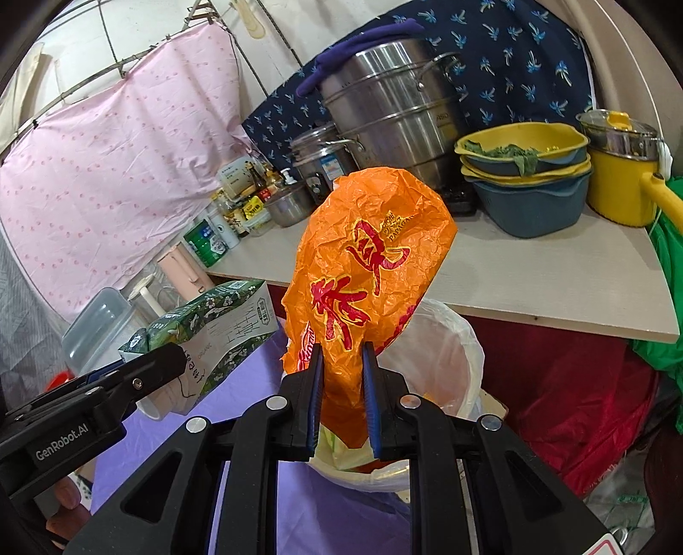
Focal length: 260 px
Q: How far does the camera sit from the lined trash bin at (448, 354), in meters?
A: ~0.338 m.
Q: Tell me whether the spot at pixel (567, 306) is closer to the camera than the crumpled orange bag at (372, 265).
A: No.
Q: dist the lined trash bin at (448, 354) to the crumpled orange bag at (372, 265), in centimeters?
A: ~27.2 cm.
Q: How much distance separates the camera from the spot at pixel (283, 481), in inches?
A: ~10.1 in.
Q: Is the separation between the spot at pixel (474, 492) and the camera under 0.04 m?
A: No.
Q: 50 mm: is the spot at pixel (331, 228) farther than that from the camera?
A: Yes.
